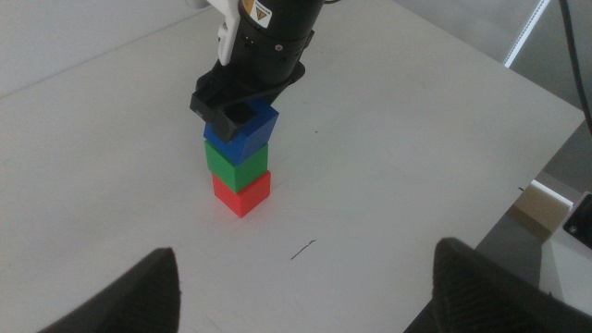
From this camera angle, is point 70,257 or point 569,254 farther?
point 569,254

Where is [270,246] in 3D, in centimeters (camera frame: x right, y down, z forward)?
(-3.6, 9.4, 50.5)

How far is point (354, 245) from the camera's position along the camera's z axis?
509 millimetres

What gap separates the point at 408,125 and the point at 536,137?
7.46 inches

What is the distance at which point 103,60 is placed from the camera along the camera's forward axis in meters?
0.71

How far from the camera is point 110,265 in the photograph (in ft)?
1.59

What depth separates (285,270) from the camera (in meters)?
0.49

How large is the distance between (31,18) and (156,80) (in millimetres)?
184

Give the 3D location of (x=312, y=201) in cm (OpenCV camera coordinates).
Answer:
(1.5, 4.3, 54.6)

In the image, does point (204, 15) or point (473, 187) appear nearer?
point (473, 187)

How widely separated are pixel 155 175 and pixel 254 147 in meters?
0.20

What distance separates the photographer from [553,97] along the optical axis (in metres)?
0.68

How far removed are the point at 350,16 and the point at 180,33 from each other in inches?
12.46

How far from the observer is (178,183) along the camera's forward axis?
558 mm

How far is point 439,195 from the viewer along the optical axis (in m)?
0.56

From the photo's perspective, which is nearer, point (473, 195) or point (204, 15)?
point (473, 195)

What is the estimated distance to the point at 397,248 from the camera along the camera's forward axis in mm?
508
